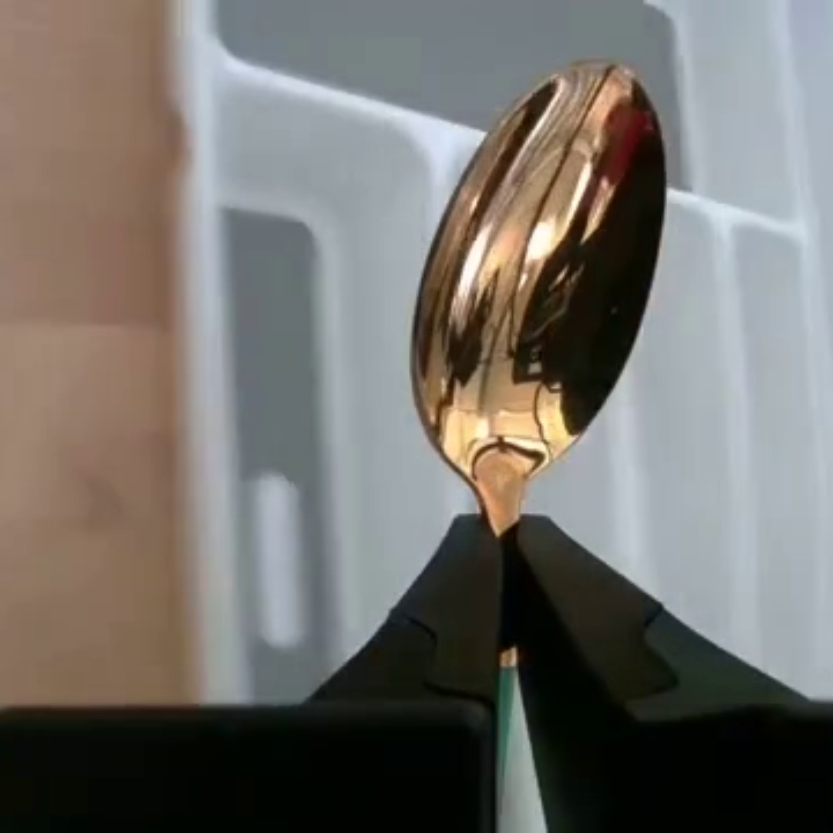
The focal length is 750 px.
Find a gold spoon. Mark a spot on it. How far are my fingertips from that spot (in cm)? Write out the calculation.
Where the fingertips would meet: at (496, 554), depth ≈ 11.0 cm
Gold spoon: at (542, 262), depth ≈ 9.8 cm
Ahead = object depth - fingertip depth = 9.8 - 11.0 = -1.2 cm
Right of the fingertips ≈ 0.5 cm
Down from the fingertips ≈ -4.0 cm
Total distance = √(ahead² + right² + down²) = √((-1.2)² + 0.5² + (-4.0)²) = 4.2 cm
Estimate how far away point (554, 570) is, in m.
0.085
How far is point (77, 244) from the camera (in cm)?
16.7
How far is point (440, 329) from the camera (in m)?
0.100
